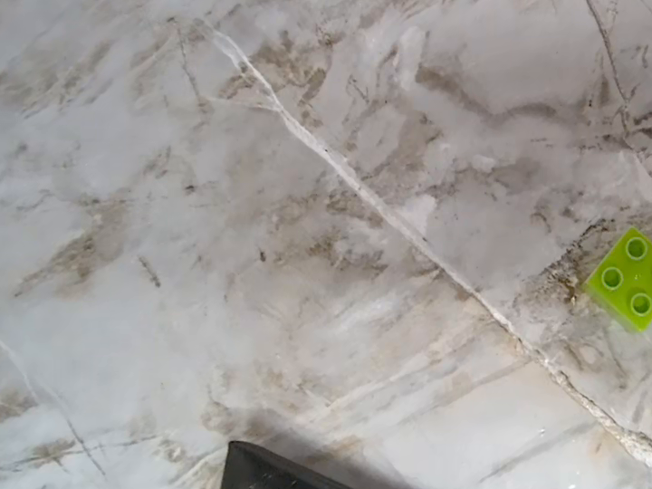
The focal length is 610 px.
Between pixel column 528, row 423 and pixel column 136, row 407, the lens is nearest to pixel column 528, row 423.
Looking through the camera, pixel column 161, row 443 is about 30.6 centimeters away.
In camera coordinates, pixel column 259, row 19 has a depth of 32.6 centimeters.
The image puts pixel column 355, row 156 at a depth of 30.2 centimeters.
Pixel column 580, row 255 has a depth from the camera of 26.4 centimeters.
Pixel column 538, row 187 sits 27.4 centimeters from the camera.
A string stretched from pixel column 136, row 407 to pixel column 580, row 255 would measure 21.8 centimeters.
